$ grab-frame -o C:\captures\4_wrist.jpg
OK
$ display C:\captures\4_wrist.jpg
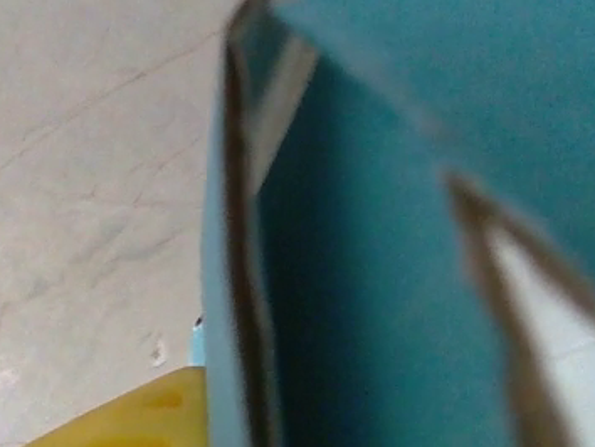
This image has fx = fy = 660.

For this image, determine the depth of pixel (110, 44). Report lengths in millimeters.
184 mm
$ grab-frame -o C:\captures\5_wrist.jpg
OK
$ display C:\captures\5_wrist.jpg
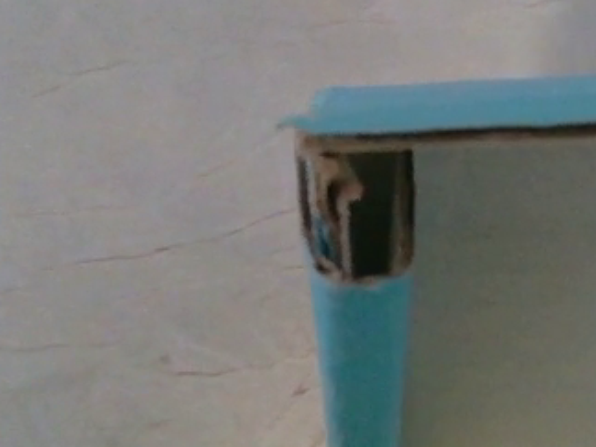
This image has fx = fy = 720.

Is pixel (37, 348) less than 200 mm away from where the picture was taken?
yes
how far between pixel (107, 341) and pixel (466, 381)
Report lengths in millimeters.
66 mm
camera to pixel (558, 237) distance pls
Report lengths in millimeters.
135 mm
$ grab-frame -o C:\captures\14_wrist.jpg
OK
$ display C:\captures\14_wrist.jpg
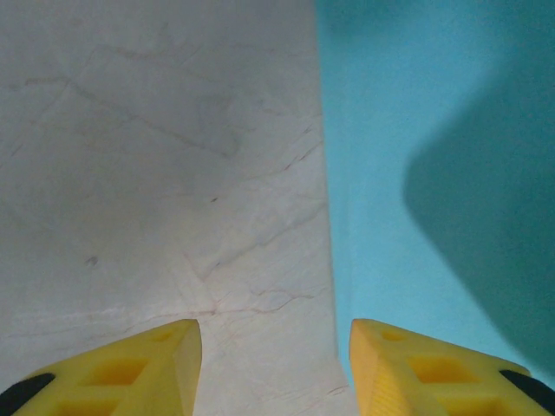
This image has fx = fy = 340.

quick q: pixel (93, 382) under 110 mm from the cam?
yes
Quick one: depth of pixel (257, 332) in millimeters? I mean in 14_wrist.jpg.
161 mm
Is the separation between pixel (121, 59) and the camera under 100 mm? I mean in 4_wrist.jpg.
no
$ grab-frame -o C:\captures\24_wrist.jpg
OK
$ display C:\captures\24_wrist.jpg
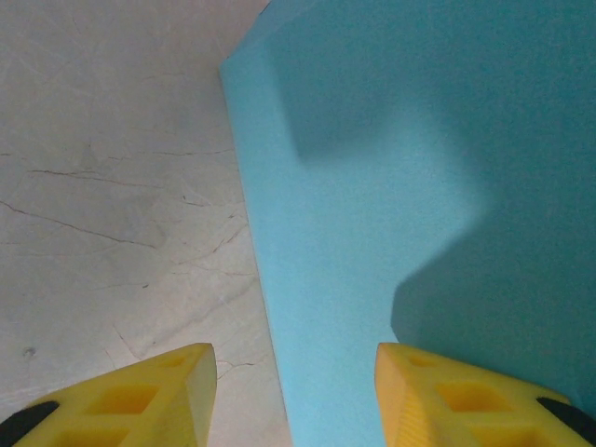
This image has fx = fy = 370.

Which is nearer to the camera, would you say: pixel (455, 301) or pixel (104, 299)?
pixel (455, 301)
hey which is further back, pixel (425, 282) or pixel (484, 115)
pixel (425, 282)
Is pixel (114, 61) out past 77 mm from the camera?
yes
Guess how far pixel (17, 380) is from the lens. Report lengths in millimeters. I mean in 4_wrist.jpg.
196 mm
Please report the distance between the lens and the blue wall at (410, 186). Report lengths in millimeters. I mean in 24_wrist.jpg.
87 mm
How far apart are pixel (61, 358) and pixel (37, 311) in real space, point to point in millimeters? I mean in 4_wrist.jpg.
18 mm
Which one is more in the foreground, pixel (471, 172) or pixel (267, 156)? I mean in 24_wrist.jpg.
pixel (471, 172)
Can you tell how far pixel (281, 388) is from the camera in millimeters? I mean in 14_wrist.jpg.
176 mm
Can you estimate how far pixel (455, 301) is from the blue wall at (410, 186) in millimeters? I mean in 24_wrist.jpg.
28 mm
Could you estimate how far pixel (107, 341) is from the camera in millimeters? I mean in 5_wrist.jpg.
131 mm
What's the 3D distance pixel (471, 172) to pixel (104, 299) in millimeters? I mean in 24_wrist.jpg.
150 mm
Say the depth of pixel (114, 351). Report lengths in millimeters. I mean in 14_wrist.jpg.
72 mm
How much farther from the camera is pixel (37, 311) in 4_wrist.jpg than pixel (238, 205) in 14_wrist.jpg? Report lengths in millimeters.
52 mm
